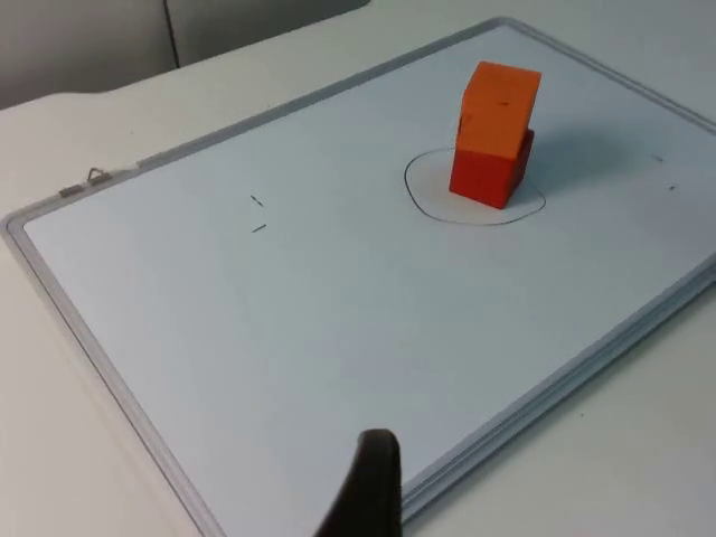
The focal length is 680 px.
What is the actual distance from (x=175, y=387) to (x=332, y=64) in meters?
0.441

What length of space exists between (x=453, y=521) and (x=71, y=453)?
0.780 feet

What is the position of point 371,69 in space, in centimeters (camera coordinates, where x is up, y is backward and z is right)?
(22.6, -73.6, 1.2)

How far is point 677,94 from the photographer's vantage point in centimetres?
72.0

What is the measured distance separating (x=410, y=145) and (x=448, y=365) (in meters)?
0.250

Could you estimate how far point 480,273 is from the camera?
0.532 metres

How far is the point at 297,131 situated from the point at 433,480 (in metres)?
0.373

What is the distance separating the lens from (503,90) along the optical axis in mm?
521

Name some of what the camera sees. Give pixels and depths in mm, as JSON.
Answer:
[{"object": "orange cube", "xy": [500, 106], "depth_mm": 514}]

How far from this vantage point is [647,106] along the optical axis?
69.2cm

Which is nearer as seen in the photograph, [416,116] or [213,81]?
[416,116]

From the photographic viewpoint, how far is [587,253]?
54.8 centimetres

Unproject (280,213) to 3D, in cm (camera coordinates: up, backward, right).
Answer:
(5.7, -57.6, -6.8)

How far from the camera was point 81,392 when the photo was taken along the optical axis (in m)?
0.460

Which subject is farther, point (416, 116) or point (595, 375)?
point (416, 116)

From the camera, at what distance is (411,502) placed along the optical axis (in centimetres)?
40.8

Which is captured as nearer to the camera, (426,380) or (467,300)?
(426,380)

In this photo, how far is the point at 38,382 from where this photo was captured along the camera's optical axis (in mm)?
465
